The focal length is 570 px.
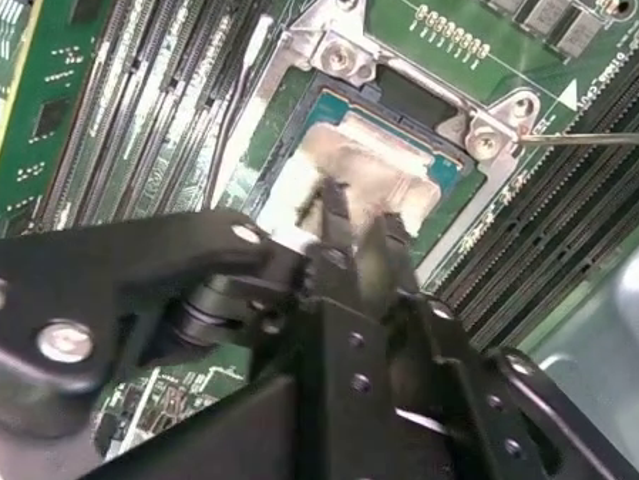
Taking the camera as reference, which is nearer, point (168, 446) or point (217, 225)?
point (168, 446)

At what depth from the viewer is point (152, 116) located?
154mm

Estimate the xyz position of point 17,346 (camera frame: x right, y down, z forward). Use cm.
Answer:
(-3.3, 1.2, 6.1)

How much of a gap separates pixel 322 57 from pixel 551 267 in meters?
0.099

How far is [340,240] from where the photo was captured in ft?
0.435

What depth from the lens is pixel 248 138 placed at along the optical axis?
0.158m

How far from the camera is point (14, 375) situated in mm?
60

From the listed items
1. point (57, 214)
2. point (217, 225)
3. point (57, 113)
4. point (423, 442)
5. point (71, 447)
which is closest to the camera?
point (71, 447)

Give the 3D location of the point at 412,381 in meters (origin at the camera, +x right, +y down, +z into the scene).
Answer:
(0.018, 0.027, 0.109)

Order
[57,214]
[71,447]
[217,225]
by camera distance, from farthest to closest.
[57,214]
[217,225]
[71,447]

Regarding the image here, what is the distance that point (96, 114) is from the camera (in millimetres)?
153

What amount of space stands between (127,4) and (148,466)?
117 millimetres

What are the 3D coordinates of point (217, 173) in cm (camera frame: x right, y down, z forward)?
(-2.9, -1.9, 16.4)

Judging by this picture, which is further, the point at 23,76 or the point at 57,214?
the point at 57,214

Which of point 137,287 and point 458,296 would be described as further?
point 458,296

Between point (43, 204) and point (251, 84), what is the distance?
7.0cm

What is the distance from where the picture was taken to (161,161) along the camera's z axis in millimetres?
161

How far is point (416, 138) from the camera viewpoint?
15.7cm

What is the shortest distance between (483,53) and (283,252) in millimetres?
77

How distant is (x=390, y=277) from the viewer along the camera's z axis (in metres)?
0.134

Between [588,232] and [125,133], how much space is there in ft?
0.461

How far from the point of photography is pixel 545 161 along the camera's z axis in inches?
6.40

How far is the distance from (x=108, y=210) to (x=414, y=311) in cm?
9.9
